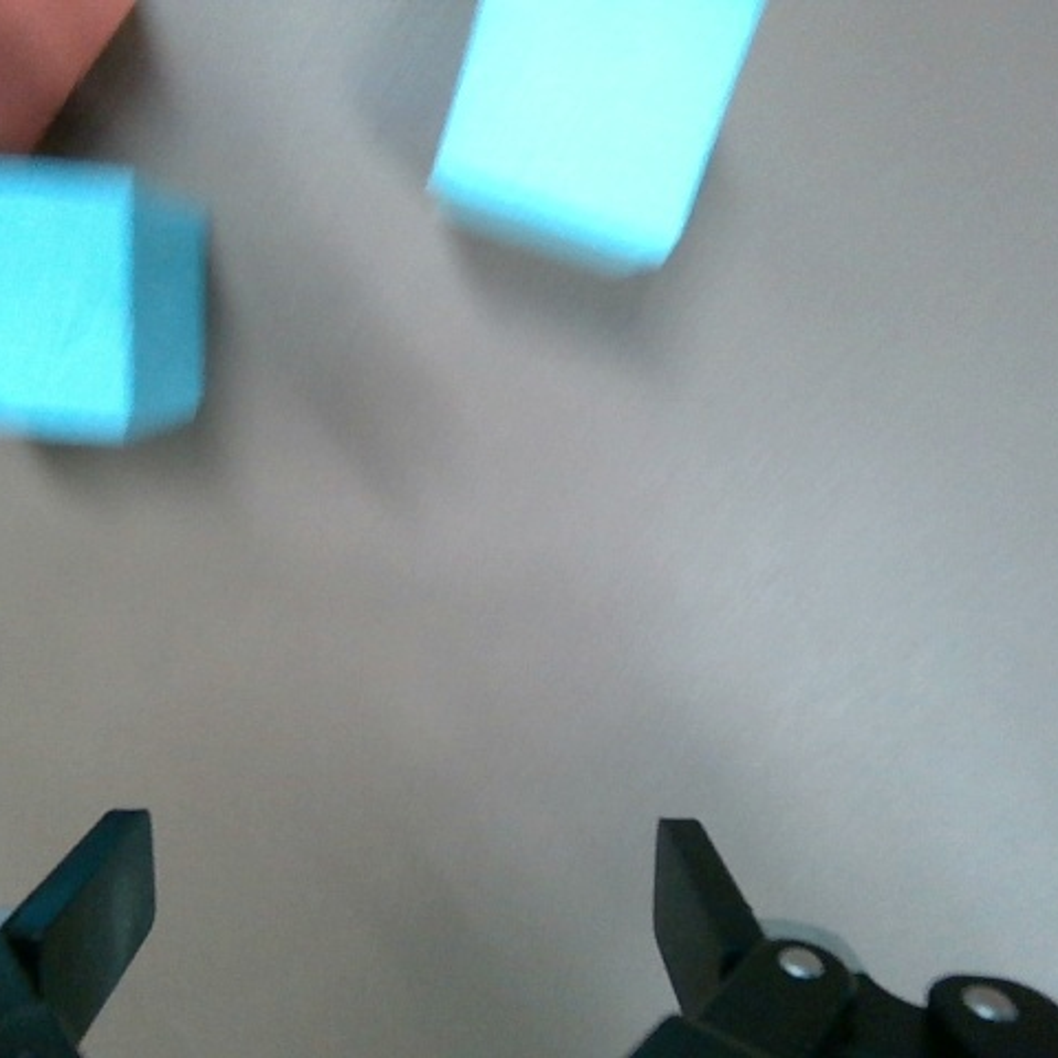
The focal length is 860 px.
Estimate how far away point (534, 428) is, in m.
0.27
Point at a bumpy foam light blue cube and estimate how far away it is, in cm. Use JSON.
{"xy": [42, 285], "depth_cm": 20.2}
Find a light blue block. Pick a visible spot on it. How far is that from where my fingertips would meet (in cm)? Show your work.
Where the fingertips would meet: at (405, 861), depth ≈ 16.4 cm
Light blue block: at (591, 100), depth ≈ 18.9 cm
Ahead = object depth - fingertip depth = 18.9 - 16.4 = 2.5 cm
Right of the fingertips ≈ 4.0 cm
Down from the fingertips ≈ -16.0 cm
Straight-line distance = √(ahead² + right² + down²) = √(2.5² + 4.0² + (-16.0)²) = 16.7 cm
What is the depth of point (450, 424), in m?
0.27
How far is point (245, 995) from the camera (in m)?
0.33
